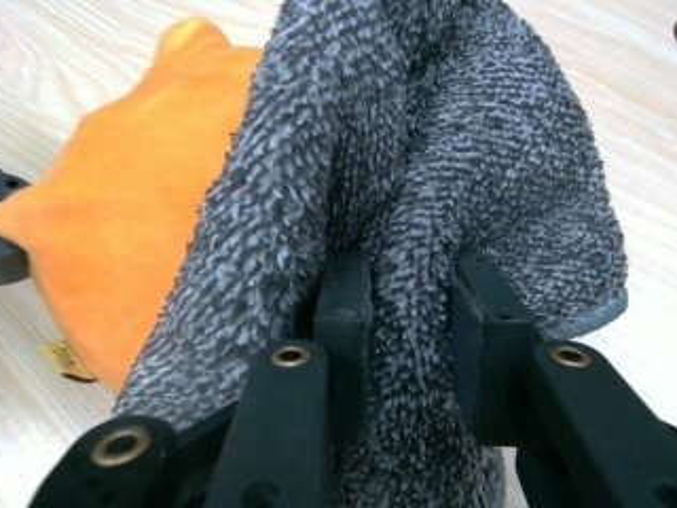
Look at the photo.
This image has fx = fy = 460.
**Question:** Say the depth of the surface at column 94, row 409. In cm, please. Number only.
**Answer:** 19.5

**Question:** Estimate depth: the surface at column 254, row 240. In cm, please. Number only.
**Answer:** 7.7

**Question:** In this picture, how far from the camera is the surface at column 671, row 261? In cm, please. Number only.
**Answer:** 20.1

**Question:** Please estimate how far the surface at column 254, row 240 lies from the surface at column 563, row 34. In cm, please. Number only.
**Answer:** 28.6

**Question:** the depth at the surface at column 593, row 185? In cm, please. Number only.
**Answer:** 10.4

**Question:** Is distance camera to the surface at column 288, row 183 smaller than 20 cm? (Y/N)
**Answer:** Y

